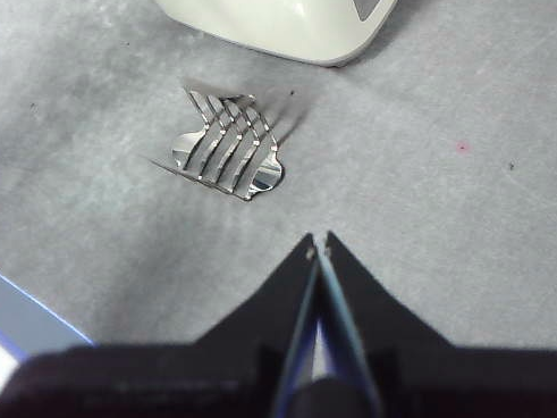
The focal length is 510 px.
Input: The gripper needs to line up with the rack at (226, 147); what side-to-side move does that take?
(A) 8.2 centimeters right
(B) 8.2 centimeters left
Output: B
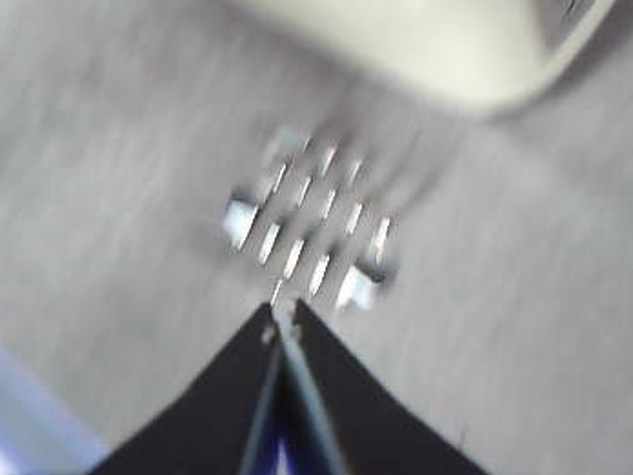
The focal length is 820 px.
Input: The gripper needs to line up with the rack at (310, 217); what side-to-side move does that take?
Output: 1.5 centimeters right
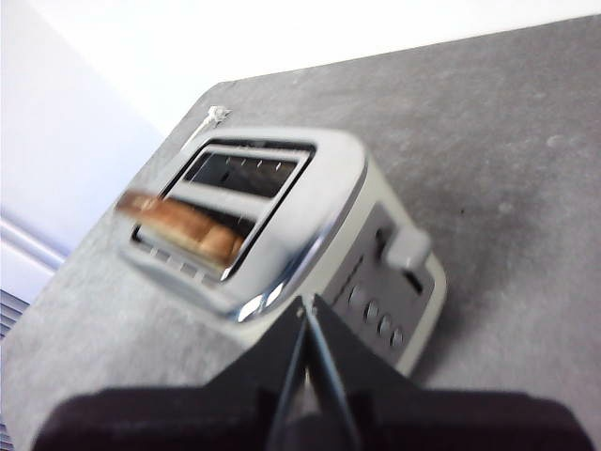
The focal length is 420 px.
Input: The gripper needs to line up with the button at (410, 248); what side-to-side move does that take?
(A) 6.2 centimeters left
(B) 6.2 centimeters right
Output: B
